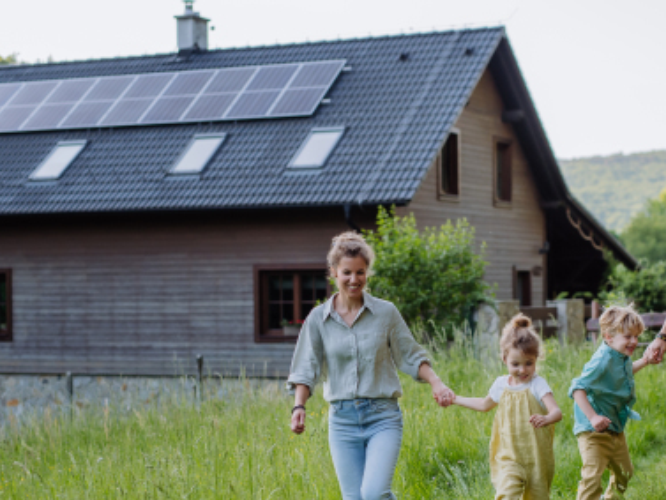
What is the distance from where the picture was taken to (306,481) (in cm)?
645

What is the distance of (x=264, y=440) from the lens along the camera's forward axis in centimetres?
801

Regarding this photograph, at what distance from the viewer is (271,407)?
10.8 m

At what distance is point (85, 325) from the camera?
20.7 metres

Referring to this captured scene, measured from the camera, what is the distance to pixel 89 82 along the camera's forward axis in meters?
23.9

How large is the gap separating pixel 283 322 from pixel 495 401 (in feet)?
46.3

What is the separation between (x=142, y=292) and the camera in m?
20.3

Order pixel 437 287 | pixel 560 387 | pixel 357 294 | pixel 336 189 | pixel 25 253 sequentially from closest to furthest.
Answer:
1. pixel 357 294
2. pixel 560 387
3. pixel 437 287
4. pixel 336 189
5. pixel 25 253

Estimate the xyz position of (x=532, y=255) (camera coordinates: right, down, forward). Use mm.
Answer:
(4699, 121, 23942)

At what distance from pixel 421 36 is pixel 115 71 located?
24.4ft

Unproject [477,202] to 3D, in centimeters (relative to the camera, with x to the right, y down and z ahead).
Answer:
(306, -101, 2155)

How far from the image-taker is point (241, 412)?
1026 centimetres

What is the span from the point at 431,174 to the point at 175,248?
5.14 metres

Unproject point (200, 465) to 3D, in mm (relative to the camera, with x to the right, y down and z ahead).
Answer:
(-835, 1362, 6522)

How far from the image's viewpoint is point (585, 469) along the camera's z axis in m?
5.54

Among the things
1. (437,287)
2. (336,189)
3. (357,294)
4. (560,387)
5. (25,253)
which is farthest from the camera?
(25,253)

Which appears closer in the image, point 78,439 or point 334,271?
point 334,271

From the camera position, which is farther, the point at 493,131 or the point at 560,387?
the point at 493,131

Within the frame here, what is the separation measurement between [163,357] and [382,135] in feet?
19.6

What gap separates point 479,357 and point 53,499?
22.6ft

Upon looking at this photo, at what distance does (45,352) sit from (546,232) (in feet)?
38.8

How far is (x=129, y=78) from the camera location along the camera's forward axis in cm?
2351
